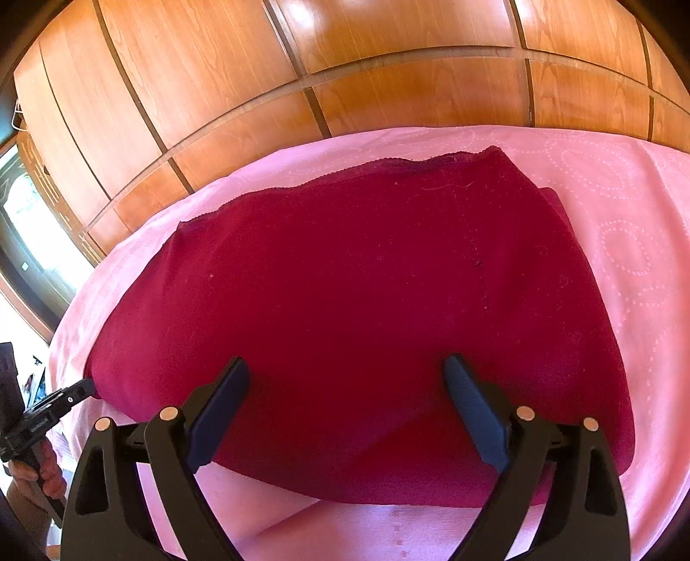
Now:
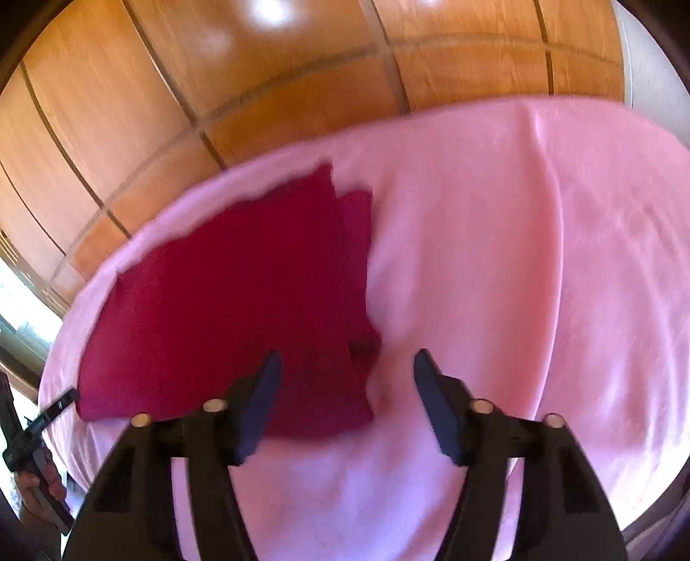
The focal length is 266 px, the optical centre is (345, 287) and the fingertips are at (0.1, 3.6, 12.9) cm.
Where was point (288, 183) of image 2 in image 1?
[455, 157]
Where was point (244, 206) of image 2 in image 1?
[395, 169]
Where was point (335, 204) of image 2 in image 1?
[538, 193]
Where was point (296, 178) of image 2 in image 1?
[465, 155]
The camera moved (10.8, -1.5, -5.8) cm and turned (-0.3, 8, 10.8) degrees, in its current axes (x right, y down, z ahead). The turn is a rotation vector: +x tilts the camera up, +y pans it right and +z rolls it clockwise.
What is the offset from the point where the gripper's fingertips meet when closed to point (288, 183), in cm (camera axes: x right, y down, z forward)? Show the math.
Same point in image 1: (455, 157)
Lens distortion: too large to triangulate
Depth ≈ 27.9 cm
Right of the camera ≈ -6.3 cm
Down from the camera ≈ -11.7 cm
Offset = (right, down, depth) - fingertips = (-6.3, -11.7, 27.9) - (0.1, 3.6, 12.9) = (-6.4, -15.3, 15.0) cm
Would the fingertips close on that exact spot? no
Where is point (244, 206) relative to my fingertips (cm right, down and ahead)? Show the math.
Same point in image 1: (395, 169)
Lens distortion: too large to triangulate
Depth ≈ 28.0 cm
Right of the camera ≈ -11.6 cm
Down from the camera ≈ -9.3 cm
Offset = (right, down, depth) - fingertips = (-11.6, -9.3, 28.0) - (0.1, 3.6, 12.9) = (-11.7, -12.9, 15.1) cm
Would the fingertips close on that exact spot? no
